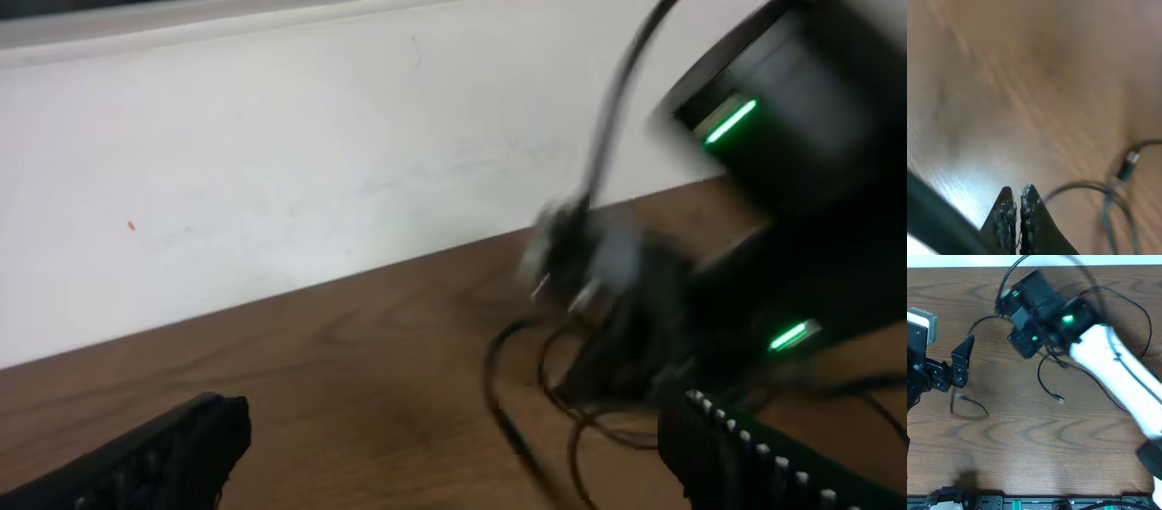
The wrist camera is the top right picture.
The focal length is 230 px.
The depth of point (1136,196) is 31.8 cm.
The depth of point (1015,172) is 32.0 cm.
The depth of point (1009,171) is 32.1 cm.
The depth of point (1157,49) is 34.2 cm.
